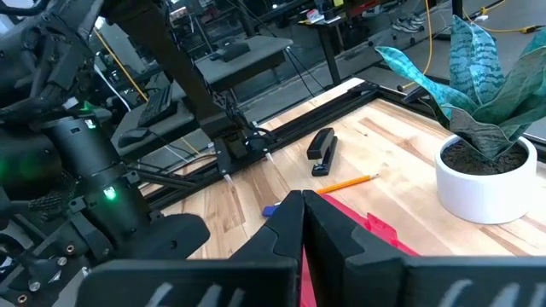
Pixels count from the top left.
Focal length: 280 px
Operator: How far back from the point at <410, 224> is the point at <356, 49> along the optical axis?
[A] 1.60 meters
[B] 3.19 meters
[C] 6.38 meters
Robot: [B]
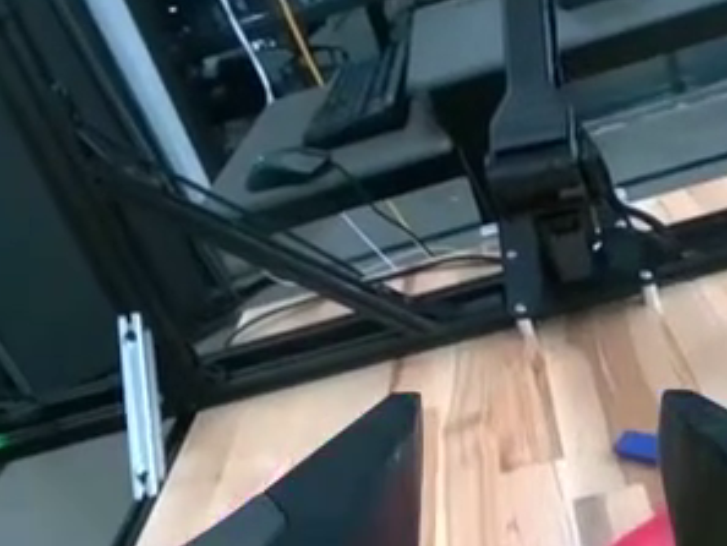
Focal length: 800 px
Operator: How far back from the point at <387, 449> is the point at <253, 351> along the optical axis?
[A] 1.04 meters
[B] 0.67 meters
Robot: [B]
